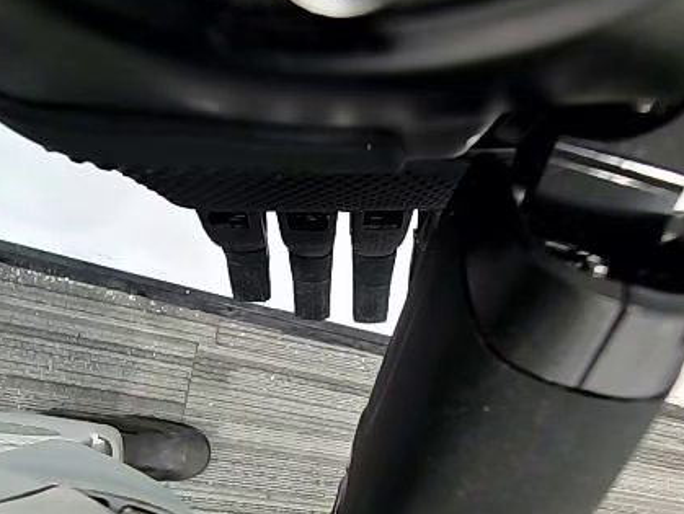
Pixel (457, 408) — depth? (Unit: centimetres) around 6.0 centimetres
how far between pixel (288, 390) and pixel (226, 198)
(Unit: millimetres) around 489 millimetres
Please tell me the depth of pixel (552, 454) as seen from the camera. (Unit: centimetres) around 5.9 centimetres
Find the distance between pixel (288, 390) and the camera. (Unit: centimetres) around 54.9 centimetres
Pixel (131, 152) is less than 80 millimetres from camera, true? yes
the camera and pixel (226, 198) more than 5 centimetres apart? yes
